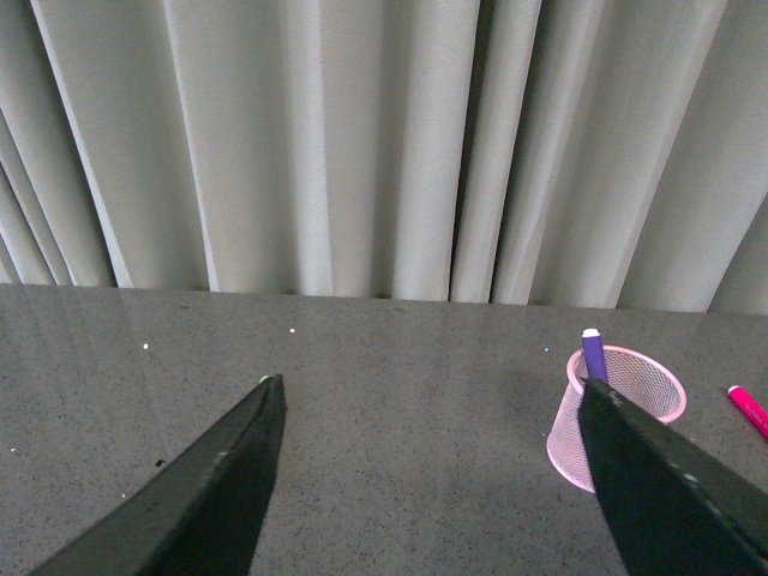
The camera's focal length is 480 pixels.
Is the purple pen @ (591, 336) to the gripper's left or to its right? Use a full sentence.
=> Aligning the TCP with the purple pen @ (591, 336) requires a shift to the right.
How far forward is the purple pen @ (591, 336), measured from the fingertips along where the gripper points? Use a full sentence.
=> Only counting the approach direction, the purple pen @ (591, 336) is forward of the fingertip plane by 24.9 centimetres.
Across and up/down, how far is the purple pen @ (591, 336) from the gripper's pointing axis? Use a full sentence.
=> The sideways and vertical offset from the gripper's axis to the purple pen @ (591, 336) is 16.4 centimetres to the right and 15.9 centimetres down.
